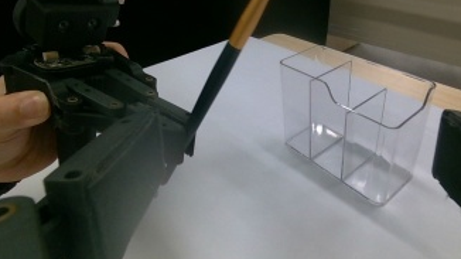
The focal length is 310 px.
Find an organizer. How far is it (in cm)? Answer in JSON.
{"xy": [361, 143], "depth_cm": 25.0}
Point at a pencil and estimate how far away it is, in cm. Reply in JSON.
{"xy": [248, 21], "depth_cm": 12.9}
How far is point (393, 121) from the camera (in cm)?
27.9
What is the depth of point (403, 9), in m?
1.477
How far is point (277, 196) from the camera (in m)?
0.285
